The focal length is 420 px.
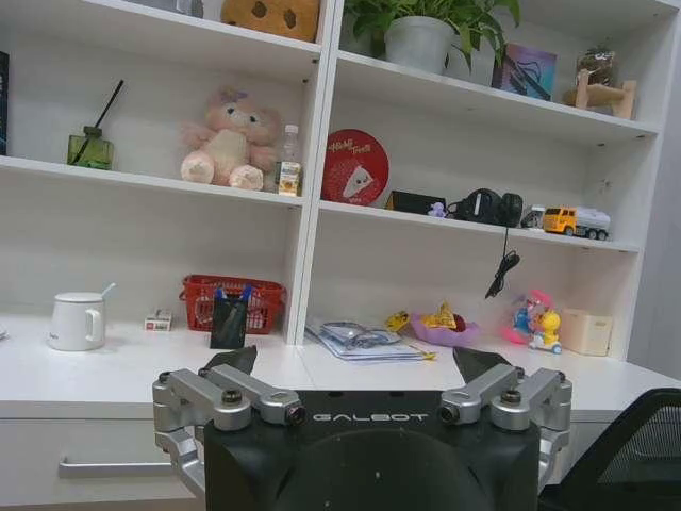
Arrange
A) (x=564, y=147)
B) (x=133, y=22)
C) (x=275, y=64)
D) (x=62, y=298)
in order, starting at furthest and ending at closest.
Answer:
1. (x=564, y=147)
2. (x=275, y=64)
3. (x=133, y=22)
4. (x=62, y=298)

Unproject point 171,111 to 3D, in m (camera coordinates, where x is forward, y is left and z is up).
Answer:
(1.034, 0.415, 0.369)

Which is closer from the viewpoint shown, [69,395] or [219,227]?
[69,395]

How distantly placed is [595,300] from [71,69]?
5.151ft

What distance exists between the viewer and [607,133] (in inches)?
46.59

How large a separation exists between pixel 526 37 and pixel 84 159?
1274 mm

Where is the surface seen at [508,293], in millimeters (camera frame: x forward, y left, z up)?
(1308, -535, -108)

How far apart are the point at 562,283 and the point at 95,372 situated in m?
1.342

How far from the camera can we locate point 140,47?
3.140ft

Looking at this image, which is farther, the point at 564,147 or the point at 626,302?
the point at 564,147

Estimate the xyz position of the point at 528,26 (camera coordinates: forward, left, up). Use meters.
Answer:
(1.238, -0.570, 0.698)

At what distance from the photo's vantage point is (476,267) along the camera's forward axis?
50.71 inches

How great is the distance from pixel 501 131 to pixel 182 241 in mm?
979

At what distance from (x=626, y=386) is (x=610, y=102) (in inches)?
31.06

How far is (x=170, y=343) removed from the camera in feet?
2.741

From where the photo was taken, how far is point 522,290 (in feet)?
4.391

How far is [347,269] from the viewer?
1.185 m

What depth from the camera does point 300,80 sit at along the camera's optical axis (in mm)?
1066

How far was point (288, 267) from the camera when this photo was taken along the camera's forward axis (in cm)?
102.5

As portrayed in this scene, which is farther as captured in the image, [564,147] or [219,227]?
[564,147]

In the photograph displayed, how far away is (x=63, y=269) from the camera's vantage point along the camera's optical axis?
3.308 feet

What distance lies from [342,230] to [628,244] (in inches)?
31.35

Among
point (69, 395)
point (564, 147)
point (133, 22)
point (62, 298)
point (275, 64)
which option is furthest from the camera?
point (564, 147)
